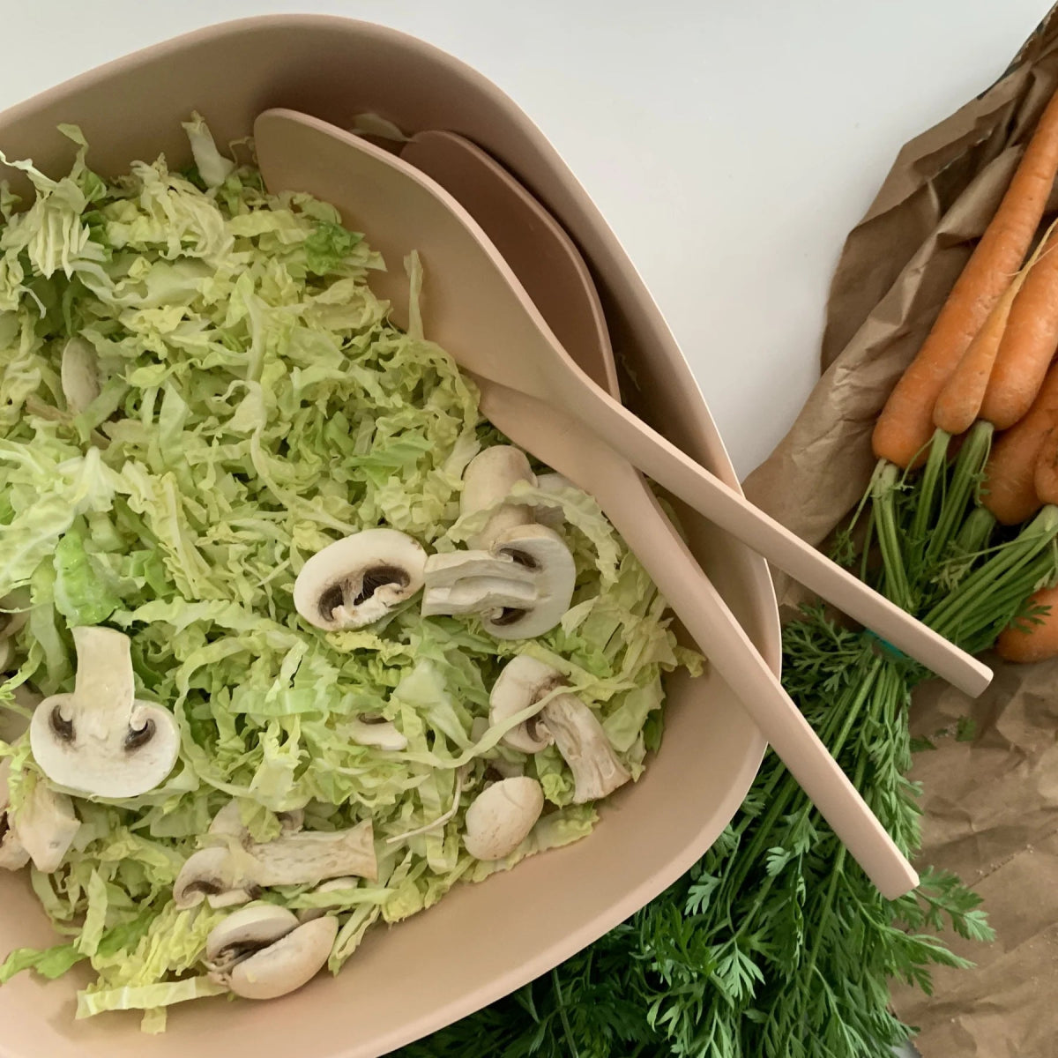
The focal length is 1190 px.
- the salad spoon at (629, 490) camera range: 37cm
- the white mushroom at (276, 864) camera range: 39cm
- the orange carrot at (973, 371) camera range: 44cm
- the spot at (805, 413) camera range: 46cm
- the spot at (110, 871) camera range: 39cm
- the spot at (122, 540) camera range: 39cm
